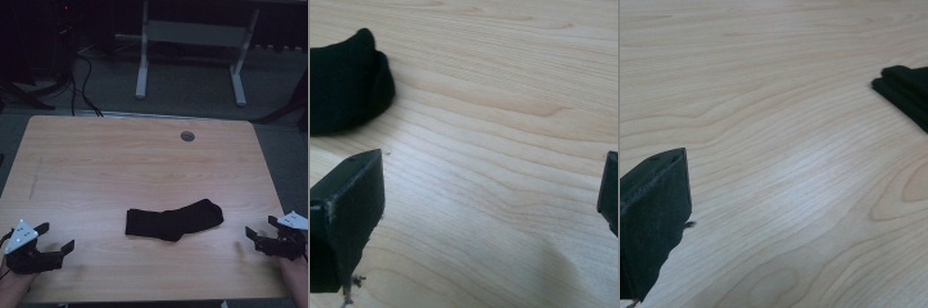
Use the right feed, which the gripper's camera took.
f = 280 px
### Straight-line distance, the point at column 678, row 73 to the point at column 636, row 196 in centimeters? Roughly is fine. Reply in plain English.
The distance of the point at column 678, row 73 from the point at column 636, row 196 is about 17 cm.

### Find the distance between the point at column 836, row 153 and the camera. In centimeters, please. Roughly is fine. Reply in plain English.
From the lens, the point at column 836, row 153 is about 18 cm away.

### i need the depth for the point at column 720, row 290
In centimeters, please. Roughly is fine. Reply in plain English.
Measured from the camera, the point at column 720, row 290 is 12 cm away.

